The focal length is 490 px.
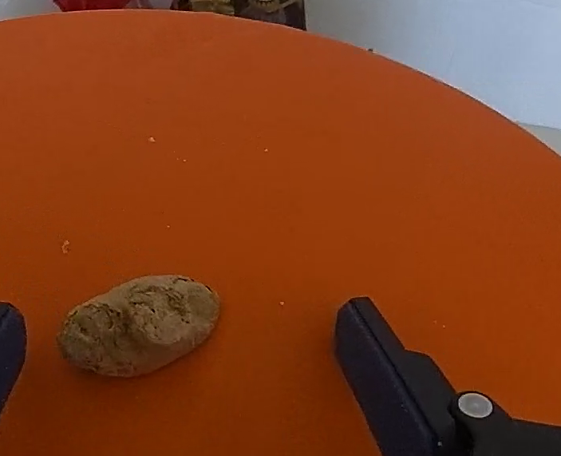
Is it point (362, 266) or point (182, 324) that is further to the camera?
point (362, 266)

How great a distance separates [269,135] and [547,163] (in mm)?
111

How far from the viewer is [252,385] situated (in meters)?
0.120

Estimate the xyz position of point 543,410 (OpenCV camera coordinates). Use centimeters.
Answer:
(7.9, 5.4, 12.3)

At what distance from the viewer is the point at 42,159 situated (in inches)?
5.90

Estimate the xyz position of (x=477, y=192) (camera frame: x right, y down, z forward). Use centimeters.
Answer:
(6.9, -1.0, 16.1)

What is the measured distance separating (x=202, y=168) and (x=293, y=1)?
846mm

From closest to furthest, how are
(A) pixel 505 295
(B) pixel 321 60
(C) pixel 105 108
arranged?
1. (A) pixel 505 295
2. (C) pixel 105 108
3. (B) pixel 321 60

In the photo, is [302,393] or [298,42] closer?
[302,393]

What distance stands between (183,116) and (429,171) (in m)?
0.087

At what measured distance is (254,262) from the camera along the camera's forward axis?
13.9 centimetres

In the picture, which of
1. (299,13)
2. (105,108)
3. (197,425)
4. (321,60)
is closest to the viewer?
(197,425)

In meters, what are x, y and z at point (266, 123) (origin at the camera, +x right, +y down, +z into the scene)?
(-0.005, -0.036, 0.168)

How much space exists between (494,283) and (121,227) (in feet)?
0.378

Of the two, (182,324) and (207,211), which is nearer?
(182,324)

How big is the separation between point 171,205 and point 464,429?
4.08 inches

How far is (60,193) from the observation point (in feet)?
0.472

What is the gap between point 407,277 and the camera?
14.1cm

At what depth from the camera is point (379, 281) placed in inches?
5.51

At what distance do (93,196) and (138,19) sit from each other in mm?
96

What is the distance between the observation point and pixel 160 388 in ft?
0.383

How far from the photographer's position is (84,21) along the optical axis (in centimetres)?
19.3

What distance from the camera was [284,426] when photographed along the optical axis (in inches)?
4.56
